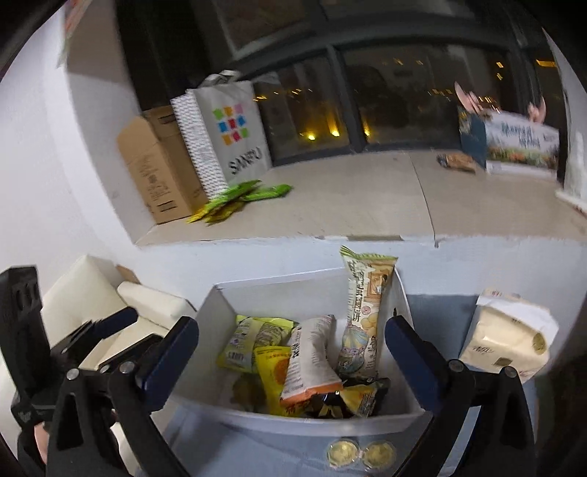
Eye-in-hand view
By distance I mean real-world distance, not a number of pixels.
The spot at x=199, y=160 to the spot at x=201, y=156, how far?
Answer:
1.6 centimeters
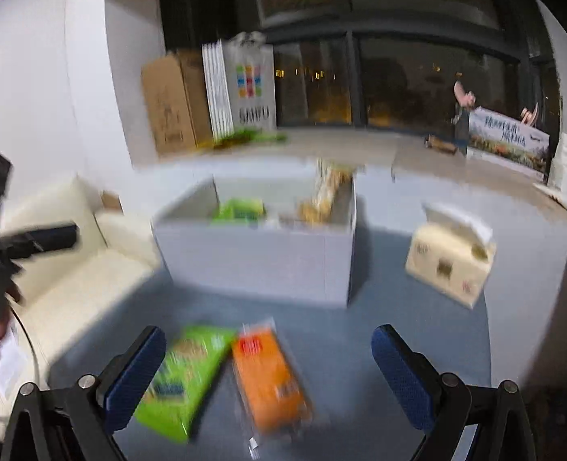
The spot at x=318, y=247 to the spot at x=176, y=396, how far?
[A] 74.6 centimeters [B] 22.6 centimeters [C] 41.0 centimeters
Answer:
B
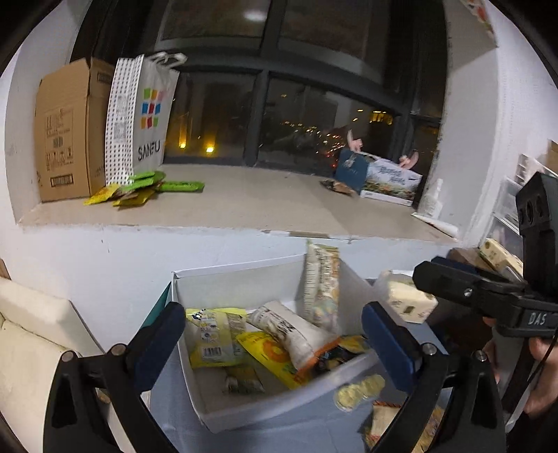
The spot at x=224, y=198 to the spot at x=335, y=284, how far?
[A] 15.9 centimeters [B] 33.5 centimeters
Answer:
B
